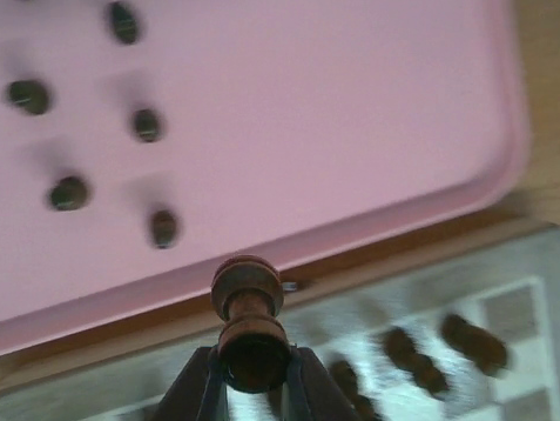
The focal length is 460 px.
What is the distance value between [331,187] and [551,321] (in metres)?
0.14

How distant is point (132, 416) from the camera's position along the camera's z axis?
8.14 inches

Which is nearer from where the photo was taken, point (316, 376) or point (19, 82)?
point (316, 376)

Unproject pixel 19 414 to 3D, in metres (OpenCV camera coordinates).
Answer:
(-0.116, 0.091, 0.196)

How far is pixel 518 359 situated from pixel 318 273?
11.4 cm

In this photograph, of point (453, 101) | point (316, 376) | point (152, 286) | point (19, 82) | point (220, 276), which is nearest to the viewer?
point (316, 376)

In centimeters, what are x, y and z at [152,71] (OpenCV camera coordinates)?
(-5.9, -6.4, 20.7)

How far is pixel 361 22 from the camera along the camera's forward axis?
0.22 meters

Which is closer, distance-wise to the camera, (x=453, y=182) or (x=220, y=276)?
(x=220, y=276)

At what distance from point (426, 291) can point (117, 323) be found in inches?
6.03

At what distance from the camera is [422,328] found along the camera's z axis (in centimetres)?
23.1

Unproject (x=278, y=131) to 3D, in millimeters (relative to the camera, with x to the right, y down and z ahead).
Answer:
(-1, -38, 224)

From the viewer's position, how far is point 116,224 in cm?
21.3

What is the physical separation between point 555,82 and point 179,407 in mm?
267

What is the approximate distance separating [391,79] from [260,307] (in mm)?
169

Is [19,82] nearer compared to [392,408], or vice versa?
[19,82]

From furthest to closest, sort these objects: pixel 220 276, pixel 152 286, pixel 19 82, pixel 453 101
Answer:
pixel 453 101 > pixel 152 286 > pixel 19 82 > pixel 220 276

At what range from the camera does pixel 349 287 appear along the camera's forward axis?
0.22 meters

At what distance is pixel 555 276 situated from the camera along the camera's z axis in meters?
0.24

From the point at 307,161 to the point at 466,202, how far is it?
0.09 meters

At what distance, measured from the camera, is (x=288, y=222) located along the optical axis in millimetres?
231

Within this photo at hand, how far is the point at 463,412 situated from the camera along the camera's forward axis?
0.24 m

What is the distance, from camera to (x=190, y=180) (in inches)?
8.57
